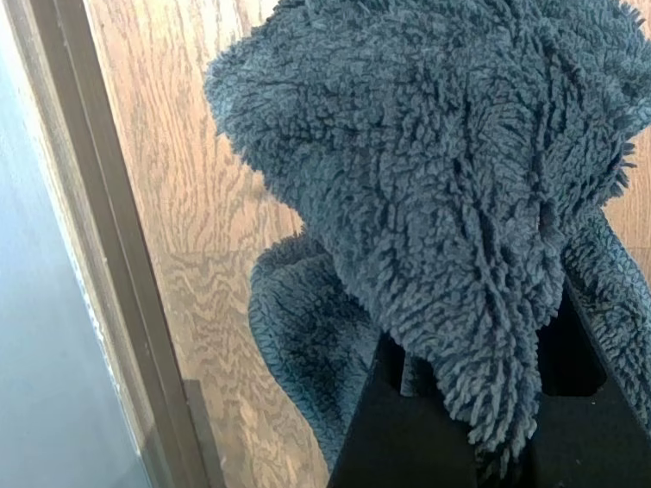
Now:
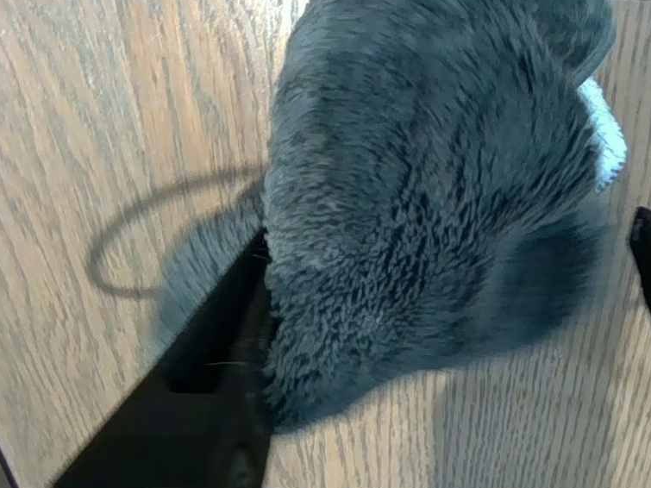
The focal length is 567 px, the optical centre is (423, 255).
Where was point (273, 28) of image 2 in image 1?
out of view
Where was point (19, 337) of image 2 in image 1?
[142, 68]
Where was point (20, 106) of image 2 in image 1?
out of view
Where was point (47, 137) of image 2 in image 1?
out of view
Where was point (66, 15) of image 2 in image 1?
out of view
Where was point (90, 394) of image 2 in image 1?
[184, 112]
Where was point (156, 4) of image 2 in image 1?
out of view
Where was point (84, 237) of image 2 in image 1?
out of view
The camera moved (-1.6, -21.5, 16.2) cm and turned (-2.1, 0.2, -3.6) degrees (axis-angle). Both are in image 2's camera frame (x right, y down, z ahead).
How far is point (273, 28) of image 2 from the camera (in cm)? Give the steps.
In image 1: out of view, so can't triangulate
Depth ~ 20.3 cm
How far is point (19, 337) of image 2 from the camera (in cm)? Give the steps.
In image 1: (142, 68)
Lens distortion: small
Without the rotation = (142, 68) rotated by (2.1, -0.2, 3.6) degrees = (149, 27)
Parallax in y = 27 - 337 = -310 px
Pixels from centre = 27 - 255 = -228 px
Depth = (focal length * move down - pixels from centre * move ahead) / parallax = (567 * (-21.5) - (-228) * 16.2) / (-310) = (-12190.5 - (-3693.6)) / (-310) = -8496.9 / (-310) = 27.4 cm
